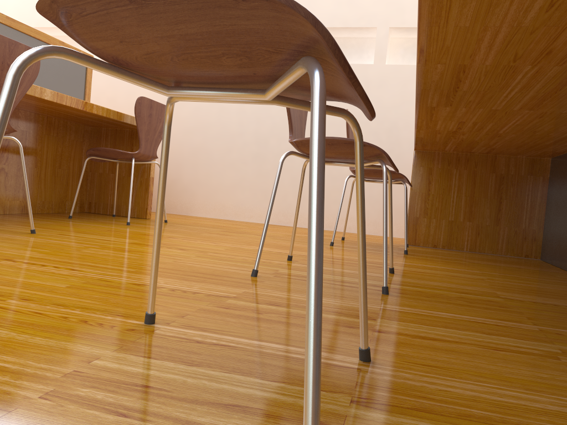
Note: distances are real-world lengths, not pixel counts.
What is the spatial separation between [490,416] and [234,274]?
893 millimetres

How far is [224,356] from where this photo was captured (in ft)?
2.28

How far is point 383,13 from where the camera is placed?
11.3ft

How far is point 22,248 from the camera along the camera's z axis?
1503 millimetres

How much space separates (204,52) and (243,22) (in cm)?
7

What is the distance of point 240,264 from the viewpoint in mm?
1558

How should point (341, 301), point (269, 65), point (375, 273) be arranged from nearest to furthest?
point (269, 65) < point (341, 301) < point (375, 273)

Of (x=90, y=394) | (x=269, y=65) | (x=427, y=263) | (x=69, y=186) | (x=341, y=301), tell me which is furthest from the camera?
(x=69, y=186)

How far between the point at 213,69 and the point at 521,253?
264cm

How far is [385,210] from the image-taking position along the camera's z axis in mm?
1305

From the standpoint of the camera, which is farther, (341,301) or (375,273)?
(375,273)

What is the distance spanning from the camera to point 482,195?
9.07 feet

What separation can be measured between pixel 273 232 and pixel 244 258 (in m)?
1.26

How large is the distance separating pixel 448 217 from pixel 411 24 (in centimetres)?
147

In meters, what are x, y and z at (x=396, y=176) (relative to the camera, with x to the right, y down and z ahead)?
(0.56, -0.18, 2.42)

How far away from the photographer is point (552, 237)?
2.51m

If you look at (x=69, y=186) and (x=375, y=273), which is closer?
(x=375, y=273)

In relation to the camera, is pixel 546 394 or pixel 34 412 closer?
pixel 34 412

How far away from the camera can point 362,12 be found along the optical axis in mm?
3493

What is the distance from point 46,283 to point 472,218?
234 centimetres

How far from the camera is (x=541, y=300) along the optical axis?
140 cm

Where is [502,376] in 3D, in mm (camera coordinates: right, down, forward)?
(319, 239, 715)

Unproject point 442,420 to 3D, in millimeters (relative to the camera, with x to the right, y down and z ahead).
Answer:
(177, 232, 549)
